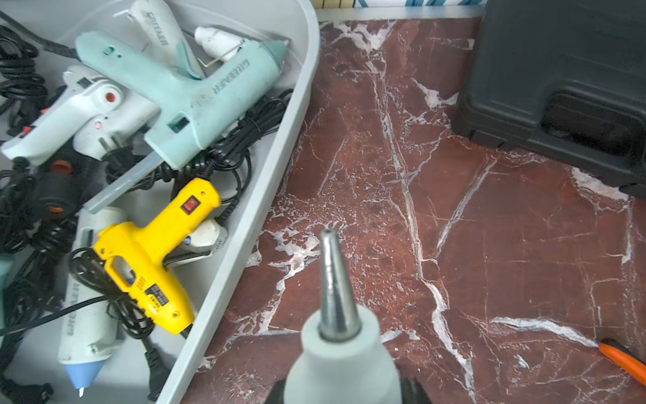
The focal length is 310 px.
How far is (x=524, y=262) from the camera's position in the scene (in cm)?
29.9

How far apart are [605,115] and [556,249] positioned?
0.125 m

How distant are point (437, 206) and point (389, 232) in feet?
0.193

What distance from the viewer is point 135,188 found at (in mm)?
324

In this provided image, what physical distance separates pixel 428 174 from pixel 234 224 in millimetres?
216

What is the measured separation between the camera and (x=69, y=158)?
0.335m

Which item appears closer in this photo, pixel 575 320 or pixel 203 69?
pixel 575 320

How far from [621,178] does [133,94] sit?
49.3 cm

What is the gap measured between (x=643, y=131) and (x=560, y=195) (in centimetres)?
8.1

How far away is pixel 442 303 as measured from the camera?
0.987 ft

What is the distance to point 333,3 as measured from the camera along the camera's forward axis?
409 millimetres

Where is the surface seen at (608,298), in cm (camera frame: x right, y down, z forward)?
(28.7, 9.0, 28.2)

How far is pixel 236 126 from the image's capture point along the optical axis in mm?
326

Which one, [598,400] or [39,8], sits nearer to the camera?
[598,400]

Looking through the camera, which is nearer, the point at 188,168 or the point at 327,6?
the point at 188,168

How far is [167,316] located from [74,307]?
7.2cm

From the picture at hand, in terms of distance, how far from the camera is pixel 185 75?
0.321m

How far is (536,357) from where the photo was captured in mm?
279

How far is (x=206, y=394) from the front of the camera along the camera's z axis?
310 millimetres

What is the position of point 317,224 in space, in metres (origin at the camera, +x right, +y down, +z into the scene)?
(-0.005, 0.024, 0.334)

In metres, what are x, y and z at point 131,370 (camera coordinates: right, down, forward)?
(-0.194, 0.162, 0.320)

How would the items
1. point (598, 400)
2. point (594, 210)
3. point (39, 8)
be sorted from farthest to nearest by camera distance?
point (39, 8), point (594, 210), point (598, 400)

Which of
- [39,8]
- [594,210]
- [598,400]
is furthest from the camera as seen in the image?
[39,8]
